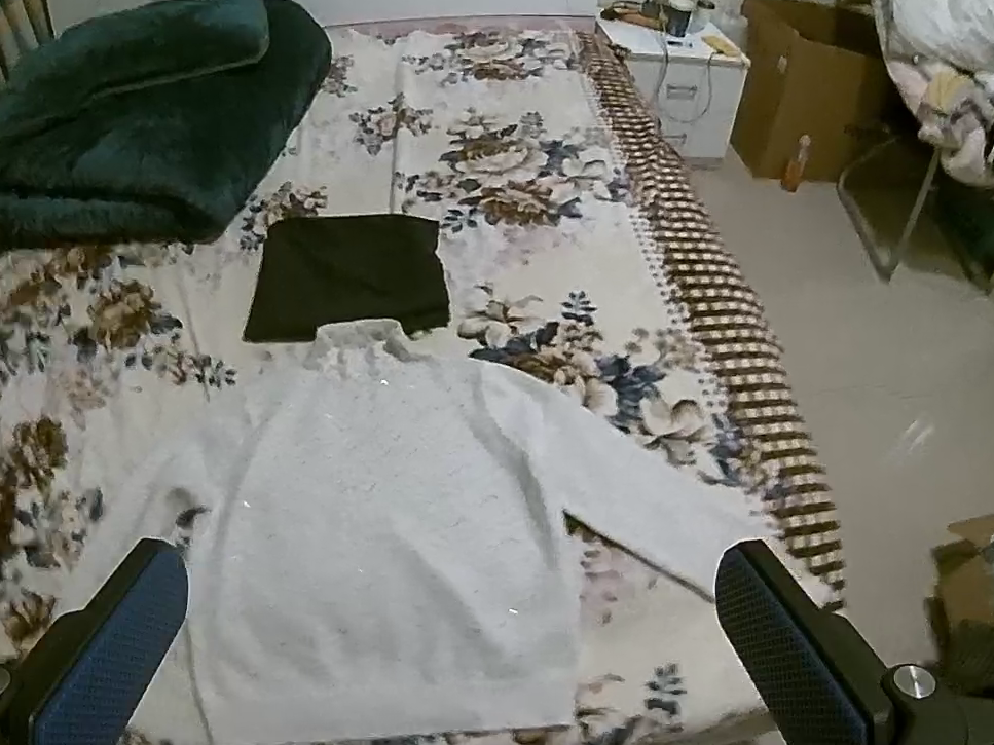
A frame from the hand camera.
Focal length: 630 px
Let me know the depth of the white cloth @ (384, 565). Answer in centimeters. 72.7
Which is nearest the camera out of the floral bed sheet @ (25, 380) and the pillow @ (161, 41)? floral bed sheet
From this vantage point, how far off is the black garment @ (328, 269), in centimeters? 99.8
